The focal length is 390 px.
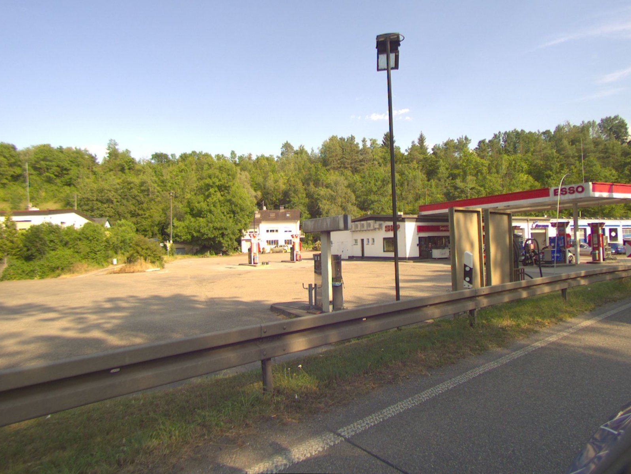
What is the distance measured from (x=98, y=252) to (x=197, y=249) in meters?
35.4

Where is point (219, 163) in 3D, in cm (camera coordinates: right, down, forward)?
(-1722, -1257, 6916)

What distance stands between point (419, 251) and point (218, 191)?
137 feet

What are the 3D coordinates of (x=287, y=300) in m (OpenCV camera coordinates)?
(-0.94, 2.04, 13.27)

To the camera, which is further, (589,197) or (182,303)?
(589,197)

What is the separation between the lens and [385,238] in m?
40.7

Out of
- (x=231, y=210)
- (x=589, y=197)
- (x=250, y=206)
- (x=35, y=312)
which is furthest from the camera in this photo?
(x=250, y=206)

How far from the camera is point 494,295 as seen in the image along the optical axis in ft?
21.3

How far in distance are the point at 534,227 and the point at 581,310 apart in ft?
151

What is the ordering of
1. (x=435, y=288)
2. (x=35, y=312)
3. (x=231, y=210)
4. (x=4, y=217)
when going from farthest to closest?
(x=231, y=210)
(x=4, y=217)
(x=435, y=288)
(x=35, y=312)

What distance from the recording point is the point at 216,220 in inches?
2610

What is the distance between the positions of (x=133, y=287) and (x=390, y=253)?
2737 cm

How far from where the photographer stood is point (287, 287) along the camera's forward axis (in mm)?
17256

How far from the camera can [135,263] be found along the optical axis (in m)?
35.1

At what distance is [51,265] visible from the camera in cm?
3707

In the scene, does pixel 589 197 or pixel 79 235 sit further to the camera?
pixel 79 235

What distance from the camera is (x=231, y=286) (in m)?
18.1

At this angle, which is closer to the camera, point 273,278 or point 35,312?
point 35,312

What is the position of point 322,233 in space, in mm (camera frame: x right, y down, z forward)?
(159, -93, 9933)

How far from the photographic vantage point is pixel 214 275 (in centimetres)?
2441

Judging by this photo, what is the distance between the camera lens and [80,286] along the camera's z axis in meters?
19.6

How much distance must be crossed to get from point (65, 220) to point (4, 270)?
17.7 m

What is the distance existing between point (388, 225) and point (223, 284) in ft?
81.1
